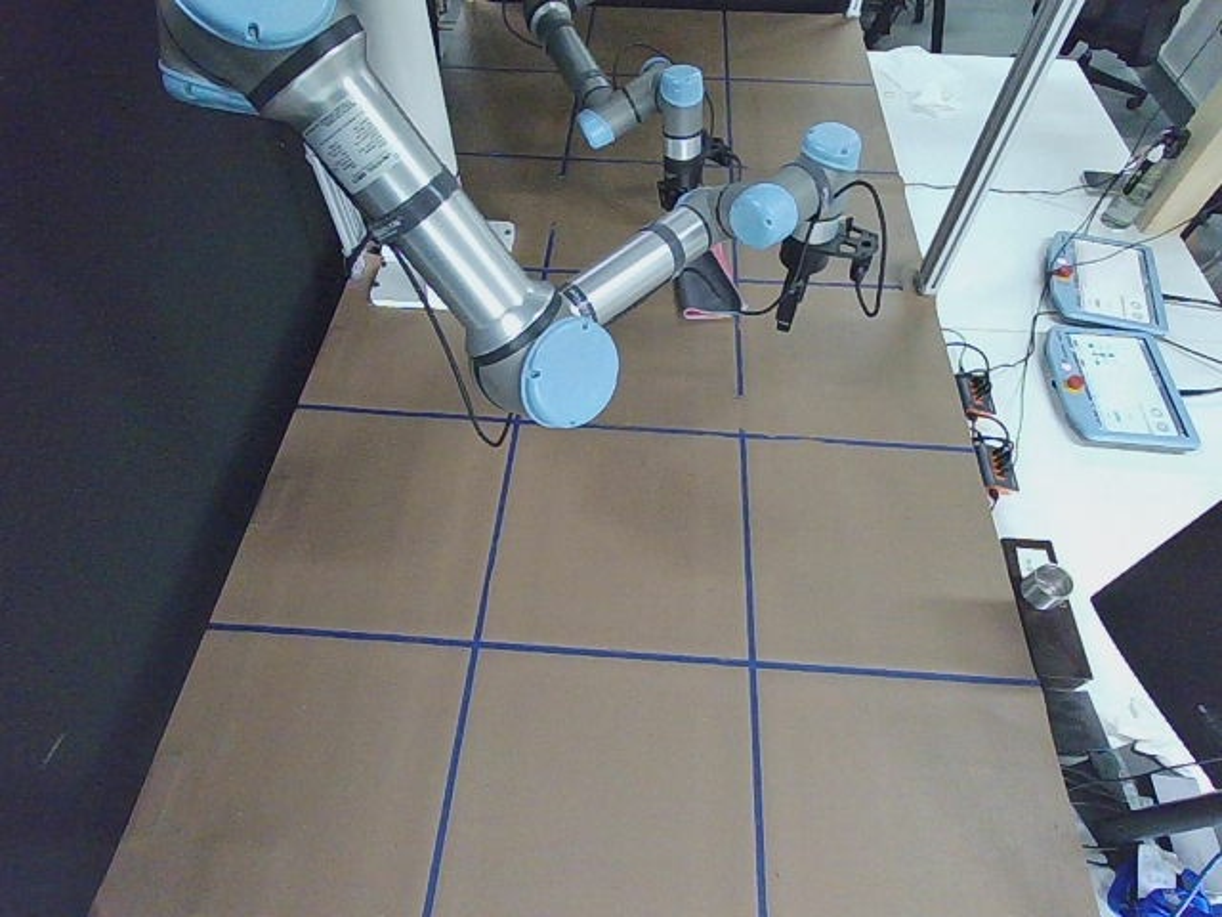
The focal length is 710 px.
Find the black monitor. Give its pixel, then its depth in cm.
(1163, 614), 88.2 cm
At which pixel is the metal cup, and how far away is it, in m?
(1041, 589), 1.079 m
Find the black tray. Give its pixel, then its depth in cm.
(1053, 635), 106.9 cm
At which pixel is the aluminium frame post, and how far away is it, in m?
(1049, 37), 1.019 m
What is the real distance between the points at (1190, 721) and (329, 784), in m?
1.102
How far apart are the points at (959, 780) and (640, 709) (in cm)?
42.2
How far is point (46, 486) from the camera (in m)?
0.819
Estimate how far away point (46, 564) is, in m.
0.834
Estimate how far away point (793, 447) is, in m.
1.224
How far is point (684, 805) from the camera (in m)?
0.903
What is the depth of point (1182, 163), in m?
1.580
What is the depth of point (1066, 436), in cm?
135.9
